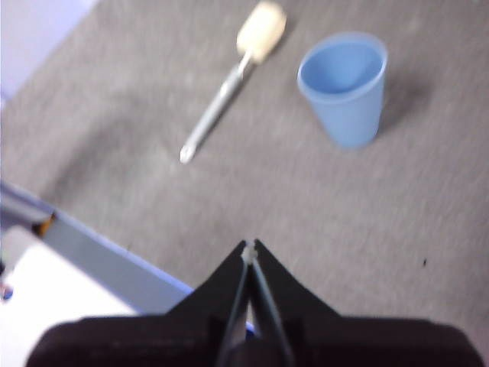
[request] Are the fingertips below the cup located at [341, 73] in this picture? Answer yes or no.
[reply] Yes
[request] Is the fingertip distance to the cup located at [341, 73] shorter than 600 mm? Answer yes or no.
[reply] Yes
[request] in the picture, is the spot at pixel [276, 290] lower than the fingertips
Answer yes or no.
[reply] Yes
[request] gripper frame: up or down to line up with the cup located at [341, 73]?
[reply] Up
